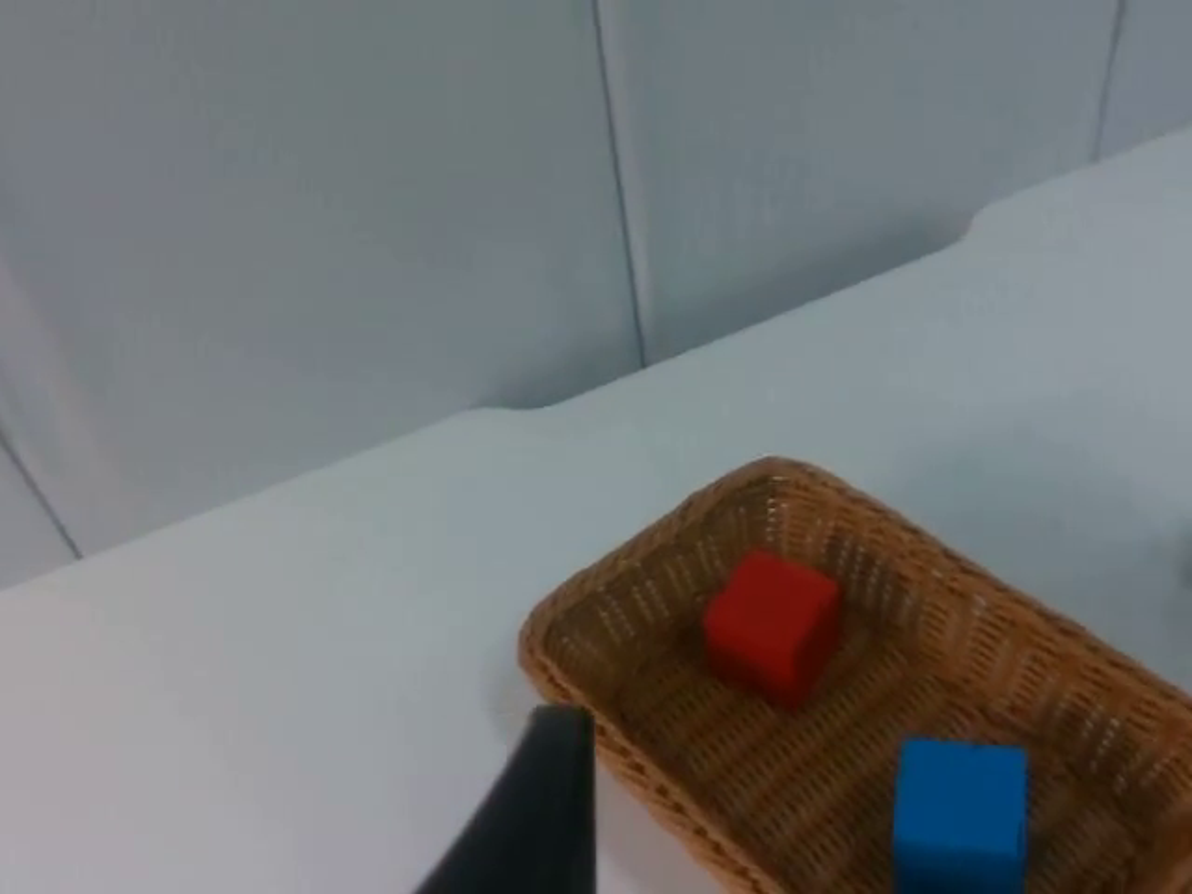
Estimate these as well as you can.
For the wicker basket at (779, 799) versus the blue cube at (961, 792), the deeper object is the wicker basket.
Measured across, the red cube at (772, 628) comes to 67 mm.
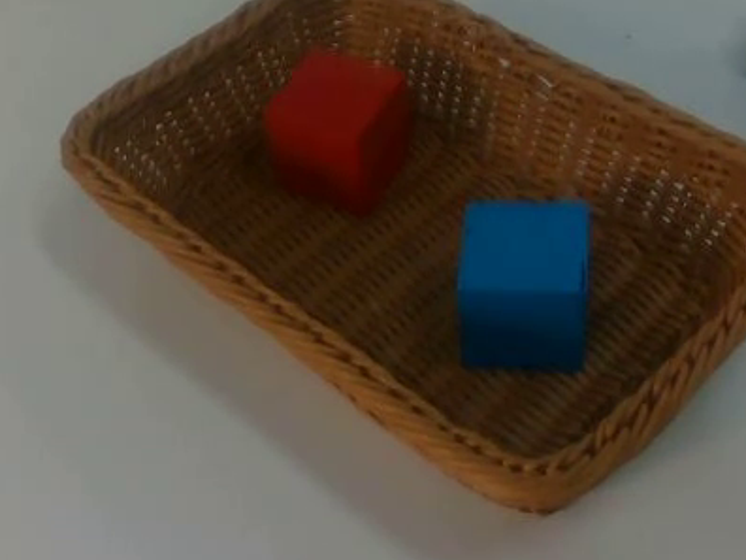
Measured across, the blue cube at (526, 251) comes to 49 mm.
